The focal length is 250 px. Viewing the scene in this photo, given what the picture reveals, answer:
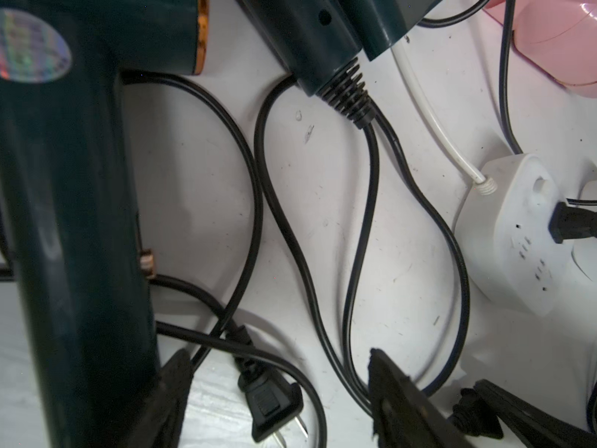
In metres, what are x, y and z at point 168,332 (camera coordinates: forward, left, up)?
(0.103, 0.056, -0.043)

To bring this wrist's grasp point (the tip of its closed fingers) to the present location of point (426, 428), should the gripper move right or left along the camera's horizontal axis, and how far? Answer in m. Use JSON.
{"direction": "right", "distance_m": 0.039}

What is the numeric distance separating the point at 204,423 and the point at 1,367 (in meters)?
0.08

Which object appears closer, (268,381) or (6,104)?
(6,104)

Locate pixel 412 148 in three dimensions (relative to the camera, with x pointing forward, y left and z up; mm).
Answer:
(185, -79, 50)

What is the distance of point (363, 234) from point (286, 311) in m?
0.06

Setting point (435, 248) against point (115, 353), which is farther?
point (435, 248)

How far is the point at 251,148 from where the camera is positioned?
5.12 inches

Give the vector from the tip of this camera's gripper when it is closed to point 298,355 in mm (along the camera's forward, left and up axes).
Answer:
(47, -8, -20)

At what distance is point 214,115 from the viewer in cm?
12.0

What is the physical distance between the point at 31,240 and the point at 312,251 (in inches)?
4.59

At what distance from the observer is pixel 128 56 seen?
7.3 centimetres

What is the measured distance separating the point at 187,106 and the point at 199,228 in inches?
2.14

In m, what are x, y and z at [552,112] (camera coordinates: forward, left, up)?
(0.279, -0.258, 0.107)

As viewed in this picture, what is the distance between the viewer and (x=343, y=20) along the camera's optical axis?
0.378ft

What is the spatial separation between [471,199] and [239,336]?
7.53 inches

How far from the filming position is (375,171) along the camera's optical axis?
146 millimetres

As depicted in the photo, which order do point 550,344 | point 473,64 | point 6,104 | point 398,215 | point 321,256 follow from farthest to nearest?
point 550,344 → point 473,64 → point 398,215 → point 321,256 → point 6,104

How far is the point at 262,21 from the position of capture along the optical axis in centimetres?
11.6

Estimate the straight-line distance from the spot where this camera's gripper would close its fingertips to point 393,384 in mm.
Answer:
40

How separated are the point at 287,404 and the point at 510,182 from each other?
20.0cm

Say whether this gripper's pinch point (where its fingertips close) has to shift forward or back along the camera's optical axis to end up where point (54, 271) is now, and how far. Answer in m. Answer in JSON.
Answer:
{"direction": "back", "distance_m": 0.034}

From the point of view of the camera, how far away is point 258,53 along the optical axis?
0.13 m

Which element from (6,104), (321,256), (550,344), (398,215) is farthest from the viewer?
(550,344)

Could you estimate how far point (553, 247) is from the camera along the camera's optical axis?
0.21 m

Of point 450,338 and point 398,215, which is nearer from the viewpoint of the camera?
point 398,215

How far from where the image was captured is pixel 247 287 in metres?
0.13
